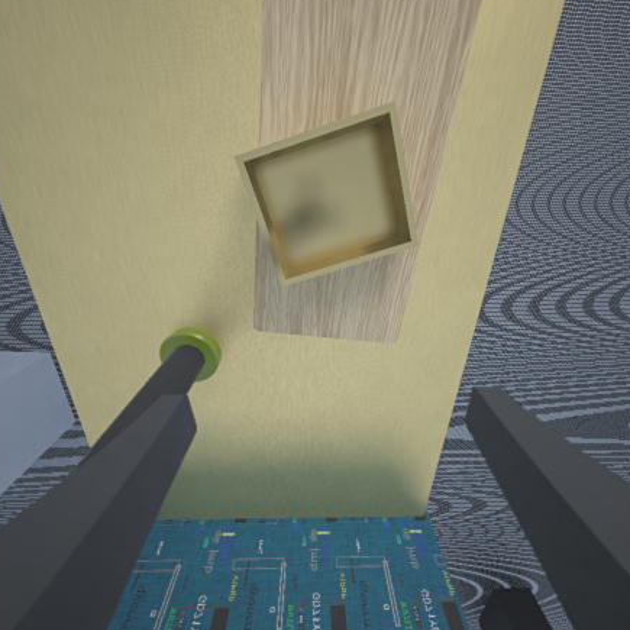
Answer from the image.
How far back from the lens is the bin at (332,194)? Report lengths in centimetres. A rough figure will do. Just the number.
40
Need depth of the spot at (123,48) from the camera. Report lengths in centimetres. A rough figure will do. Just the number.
35
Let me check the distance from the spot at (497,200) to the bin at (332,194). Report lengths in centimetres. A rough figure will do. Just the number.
23
